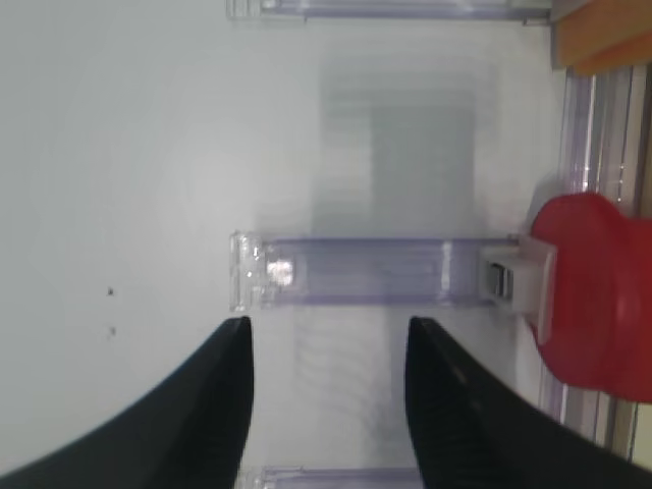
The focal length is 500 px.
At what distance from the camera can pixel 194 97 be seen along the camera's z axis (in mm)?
247

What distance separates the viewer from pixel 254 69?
246 millimetres

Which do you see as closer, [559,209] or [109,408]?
[559,209]

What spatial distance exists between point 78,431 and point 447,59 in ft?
0.885

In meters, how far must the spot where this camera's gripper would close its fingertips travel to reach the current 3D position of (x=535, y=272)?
0.129

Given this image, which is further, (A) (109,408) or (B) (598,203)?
(A) (109,408)

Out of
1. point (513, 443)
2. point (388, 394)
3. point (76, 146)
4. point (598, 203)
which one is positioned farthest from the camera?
point (388, 394)

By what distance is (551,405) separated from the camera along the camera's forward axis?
271 mm

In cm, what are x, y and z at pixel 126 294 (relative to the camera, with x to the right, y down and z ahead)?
(-10.3, 3.7, 25.7)

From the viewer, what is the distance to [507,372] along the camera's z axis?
0.880 feet

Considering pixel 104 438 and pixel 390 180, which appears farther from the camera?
pixel 390 180

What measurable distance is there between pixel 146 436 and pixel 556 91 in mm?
246

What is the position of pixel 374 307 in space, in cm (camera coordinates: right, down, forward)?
(2.5, 4.5, 26.2)

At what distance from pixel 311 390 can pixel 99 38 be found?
0.678ft

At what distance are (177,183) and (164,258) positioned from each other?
0.039 m

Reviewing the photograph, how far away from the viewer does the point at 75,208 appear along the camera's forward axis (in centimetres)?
25.1

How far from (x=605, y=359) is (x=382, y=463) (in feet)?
0.457

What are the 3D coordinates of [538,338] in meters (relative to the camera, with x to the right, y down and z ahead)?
(0.092, 0.051, 0.219)

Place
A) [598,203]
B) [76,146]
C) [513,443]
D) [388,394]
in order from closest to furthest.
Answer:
[513,443] → [598,203] → [76,146] → [388,394]

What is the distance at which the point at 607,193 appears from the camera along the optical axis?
0.839 feet

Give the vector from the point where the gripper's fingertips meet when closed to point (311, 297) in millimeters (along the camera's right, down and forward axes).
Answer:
(-9, 12, 140)

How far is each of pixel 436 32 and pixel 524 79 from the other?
0.163 feet

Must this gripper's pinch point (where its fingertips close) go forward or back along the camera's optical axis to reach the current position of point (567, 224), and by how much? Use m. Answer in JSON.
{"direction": "forward", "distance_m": 0.084}

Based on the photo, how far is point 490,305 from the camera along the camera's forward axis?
263 mm

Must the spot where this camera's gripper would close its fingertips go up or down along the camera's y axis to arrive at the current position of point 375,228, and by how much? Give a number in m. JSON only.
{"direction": "up", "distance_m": 0.024}

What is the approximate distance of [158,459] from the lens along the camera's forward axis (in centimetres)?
6.4

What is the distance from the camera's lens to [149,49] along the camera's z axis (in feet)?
0.800
